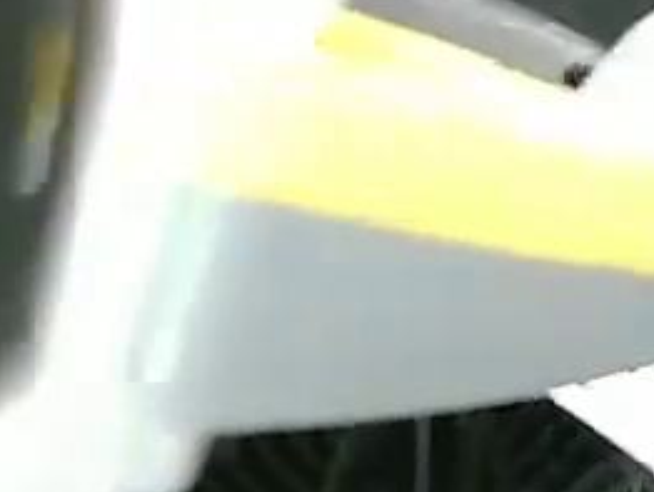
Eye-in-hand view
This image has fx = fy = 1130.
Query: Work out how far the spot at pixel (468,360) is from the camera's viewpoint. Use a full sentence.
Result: The spot at pixel (468,360) is at a depth of 7.1 centimeters.
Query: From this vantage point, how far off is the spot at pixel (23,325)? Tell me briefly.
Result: The spot at pixel (23,325) sits 6.4 centimeters from the camera.
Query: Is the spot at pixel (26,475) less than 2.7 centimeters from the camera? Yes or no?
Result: No.
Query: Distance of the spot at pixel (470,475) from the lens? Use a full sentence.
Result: The scene depth at the spot at pixel (470,475) is 11.6 centimeters.
